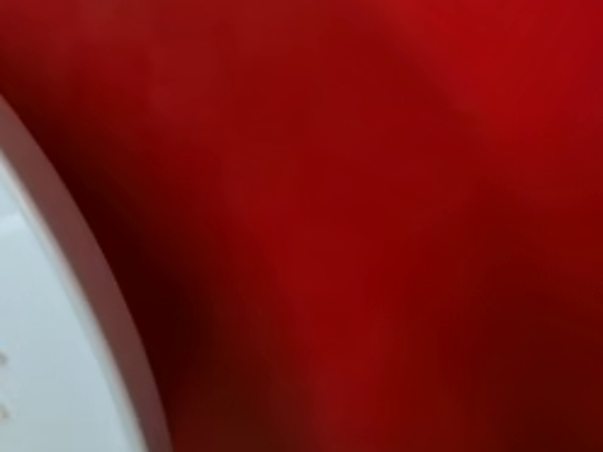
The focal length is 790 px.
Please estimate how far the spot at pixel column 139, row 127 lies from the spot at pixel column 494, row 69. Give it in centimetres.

5.4

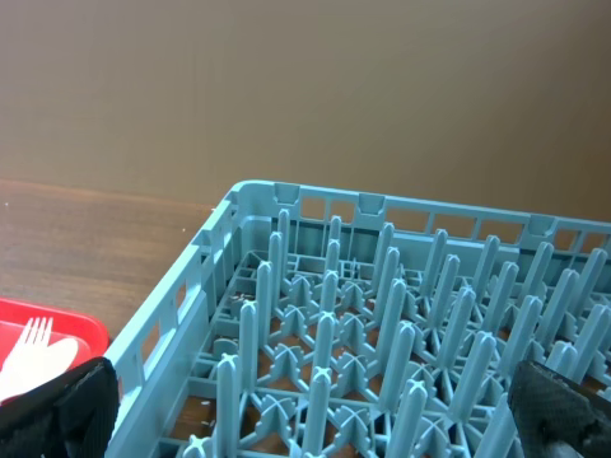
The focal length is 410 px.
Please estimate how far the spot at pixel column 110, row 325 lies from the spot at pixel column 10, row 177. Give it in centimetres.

44.1

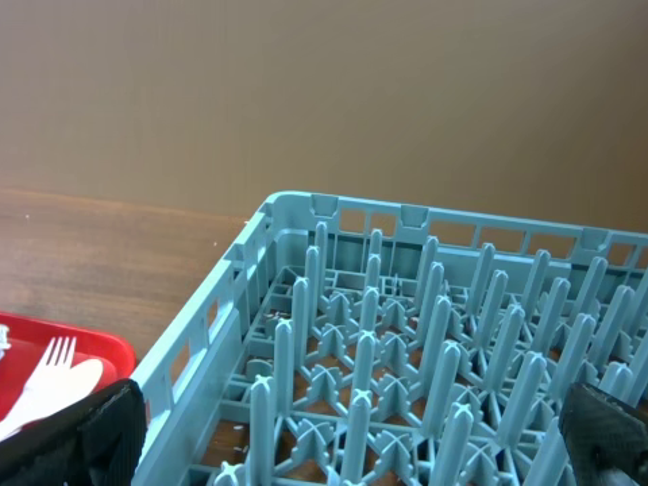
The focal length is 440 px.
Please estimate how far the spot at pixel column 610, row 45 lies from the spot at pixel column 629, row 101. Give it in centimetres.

7.2

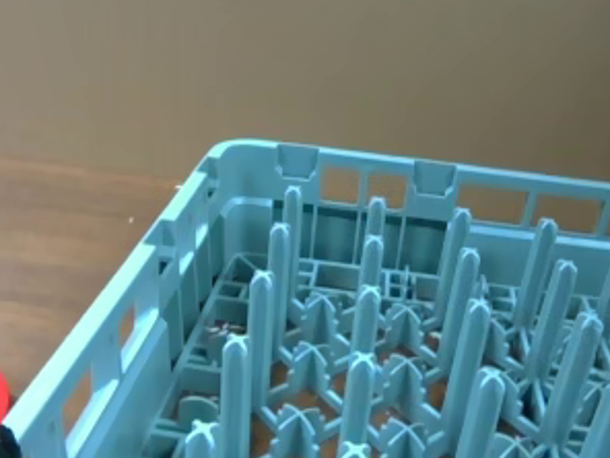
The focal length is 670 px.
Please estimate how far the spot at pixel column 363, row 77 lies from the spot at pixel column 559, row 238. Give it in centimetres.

22.0

